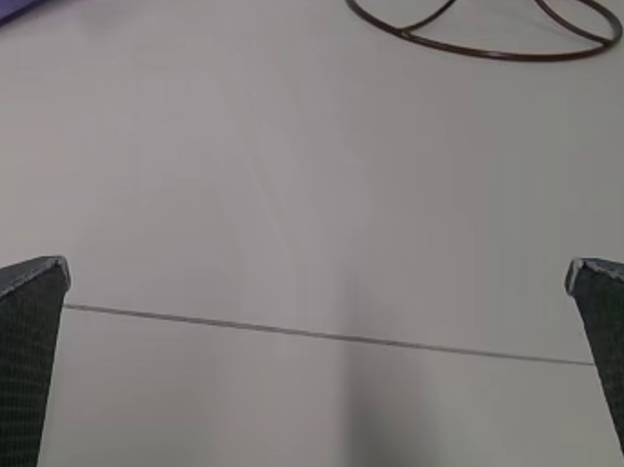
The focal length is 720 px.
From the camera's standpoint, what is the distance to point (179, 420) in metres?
0.180

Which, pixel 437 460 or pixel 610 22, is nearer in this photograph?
pixel 437 460

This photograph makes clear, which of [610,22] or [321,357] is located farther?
[610,22]

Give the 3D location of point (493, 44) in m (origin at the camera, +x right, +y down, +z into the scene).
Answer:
(0.110, -0.117, 0.463)

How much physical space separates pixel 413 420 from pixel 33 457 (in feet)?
0.424

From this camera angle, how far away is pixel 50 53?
1.235ft

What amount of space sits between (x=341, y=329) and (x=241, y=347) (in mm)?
32

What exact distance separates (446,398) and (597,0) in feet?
1.499

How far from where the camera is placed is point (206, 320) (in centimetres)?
21.4

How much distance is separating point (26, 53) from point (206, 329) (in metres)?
0.240

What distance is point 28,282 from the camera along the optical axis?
0.084 meters

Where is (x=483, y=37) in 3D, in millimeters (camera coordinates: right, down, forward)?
(106, -124, 474)

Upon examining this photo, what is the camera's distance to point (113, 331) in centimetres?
20.3

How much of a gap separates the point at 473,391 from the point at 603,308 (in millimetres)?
110

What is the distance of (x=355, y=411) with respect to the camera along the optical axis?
0.632 ft

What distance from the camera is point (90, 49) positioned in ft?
1.265

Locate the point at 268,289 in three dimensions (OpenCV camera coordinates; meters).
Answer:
(-0.014, 0.018, 0.230)

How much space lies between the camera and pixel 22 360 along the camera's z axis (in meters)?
0.078

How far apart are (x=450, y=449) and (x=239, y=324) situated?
0.069 m

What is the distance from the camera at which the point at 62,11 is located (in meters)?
0.433
